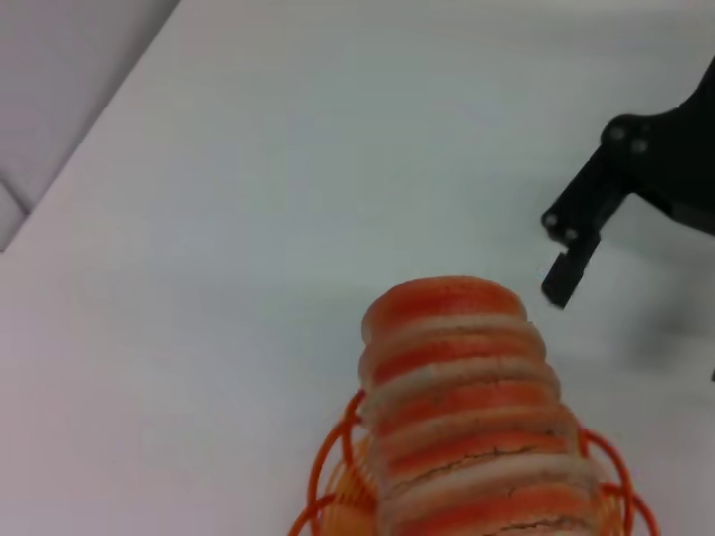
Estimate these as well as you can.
Q1. How far into the scene is the spot at (296, 496), counting from the camera? (Unit: centimeters)
A1. 29.0 cm.

Q2. Is the spot at (606, 315) more distant from the camera than 20 cm? Reply YES or NO.
A2. YES.

Q3. Which is the more distant of the spot at (230, 155) and the spot at (369, 18)?
A3. The spot at (369, 18).

Q4. closest to cam between the spot at (40, 161) and the spot at (60, 393)?
A4. The spot at (60, 393).

